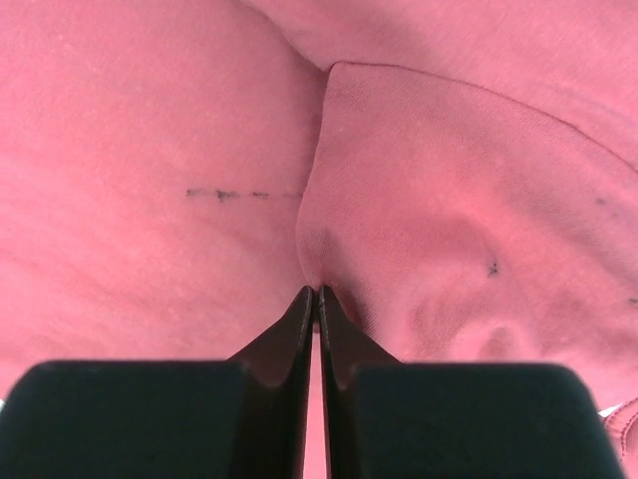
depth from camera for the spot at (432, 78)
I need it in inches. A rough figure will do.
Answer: 5
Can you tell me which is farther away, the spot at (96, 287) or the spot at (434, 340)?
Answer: spot at (96, 287)
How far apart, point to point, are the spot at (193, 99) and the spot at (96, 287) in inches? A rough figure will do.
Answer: 4
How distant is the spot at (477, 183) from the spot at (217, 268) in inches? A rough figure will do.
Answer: 5
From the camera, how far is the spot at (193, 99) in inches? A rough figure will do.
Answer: 6
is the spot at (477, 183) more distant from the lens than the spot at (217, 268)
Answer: No.
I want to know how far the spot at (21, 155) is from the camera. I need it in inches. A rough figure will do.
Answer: 6
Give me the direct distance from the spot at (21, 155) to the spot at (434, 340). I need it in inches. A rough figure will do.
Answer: 7
